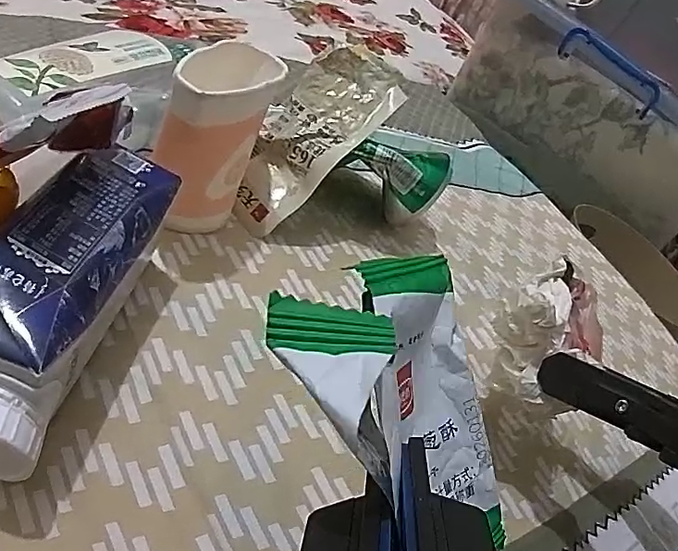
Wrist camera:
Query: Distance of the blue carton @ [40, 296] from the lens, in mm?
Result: 148 mm
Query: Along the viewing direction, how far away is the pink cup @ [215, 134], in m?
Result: 0.239 m
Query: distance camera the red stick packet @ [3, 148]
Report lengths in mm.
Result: 142 mm
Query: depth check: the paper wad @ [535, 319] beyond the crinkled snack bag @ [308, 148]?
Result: Nope
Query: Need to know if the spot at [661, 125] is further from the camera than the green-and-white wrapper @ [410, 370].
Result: Yep
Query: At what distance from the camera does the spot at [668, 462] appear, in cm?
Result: 16.8 cm
